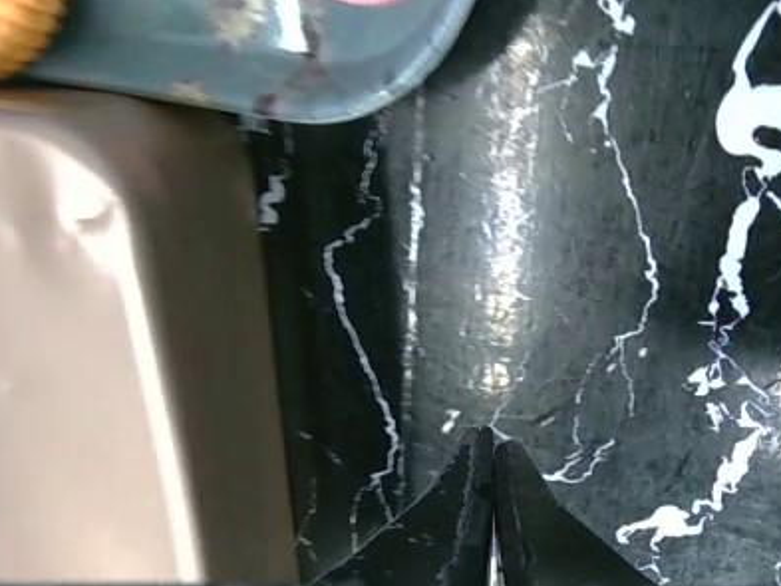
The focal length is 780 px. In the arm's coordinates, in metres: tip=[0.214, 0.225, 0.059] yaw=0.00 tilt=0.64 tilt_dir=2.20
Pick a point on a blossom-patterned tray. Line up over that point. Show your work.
Blossom-patterned tray: pixel (154, 40)
Where the gripper would land: (571, 369)
Offset right in the image: about -0.107 m
Offset up in the image: about 0.077 m
Image right, in the arm's axes = (cos(yaw), sin(yaw)) = (cos(0.00), sin(0.00)) = (1.000, 0.000)
Image up, in the arm's axes = (-sin(yaw), cos(yaw)) = (0.000, 1.000)
Move = offset right * image right + offset up * image up = -0.107 * (1.000, 0.000) + 0.077 * (0.000, 1.000) = (-0.107, 0.077) m
Target = tip + move = (0.214, 0.225) + (-0.107, 0.077) = (0.107, 0.302) m
Distance to move = sqrt((-0.107)^2 + 0.077^2) = 0.132 m
Lined up already (within 0.02 m)? 0.132 >= 0.02, so no
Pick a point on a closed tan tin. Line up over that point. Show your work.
Closed tan tin: pixel (34, 328)
Where the gripper would land: (571, 369)
Offset right in the image: about -0.100 m
Offset up in the image: about 0.018 m
Image right, in the arm's axes = (cos(yaw), sin(yaw)) = (cos(0.00), sin(0.00)) = (1.000, 0.000)
Image up, in the arm's axes = (-sin(yaw), cos(yaw)) = (0.000, 1.000)
Move = offset right * image right + offset up * image up = -0.100 * (1.000, 0.000) + 0.018 * (0.000, 1.000) = (-0.100, 0.018) m
Target = tip + move = (0.214, 0.225) + (-0.100, 0.018) = (0.114, 0.243) m
Distance to move = sqrt((-0.100)^2 + 0.018^2) = 0.102 m
Lined up already (within 0.02 m)? 0.102 >= 0.02, so no
